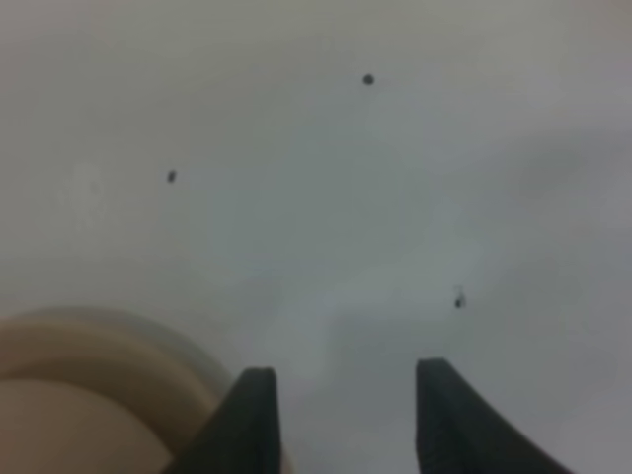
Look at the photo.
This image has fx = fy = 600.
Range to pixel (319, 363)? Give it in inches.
Pixel (319, 363) sits about 6.7 inches away.
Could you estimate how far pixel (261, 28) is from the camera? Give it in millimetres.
Somewhere near 164 millimetres.
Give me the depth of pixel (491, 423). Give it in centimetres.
9.1 centimetres.
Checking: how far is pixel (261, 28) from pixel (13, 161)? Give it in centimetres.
7.5 centimetres
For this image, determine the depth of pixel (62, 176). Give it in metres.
0.164 metres or so.
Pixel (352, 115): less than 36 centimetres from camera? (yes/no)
Yes.
